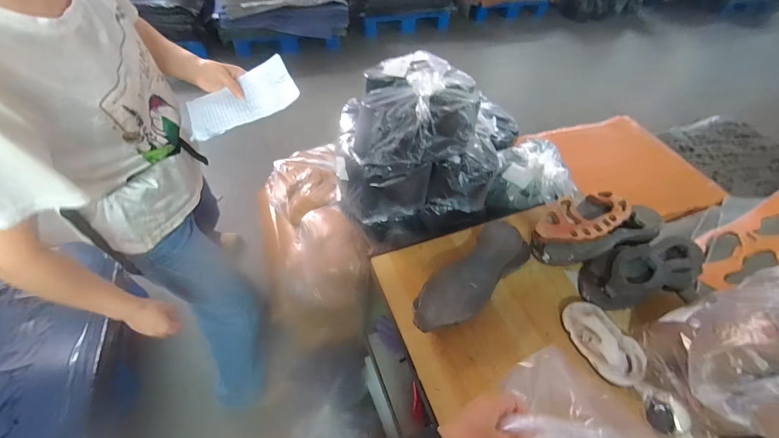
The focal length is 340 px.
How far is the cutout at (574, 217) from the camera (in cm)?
70.9
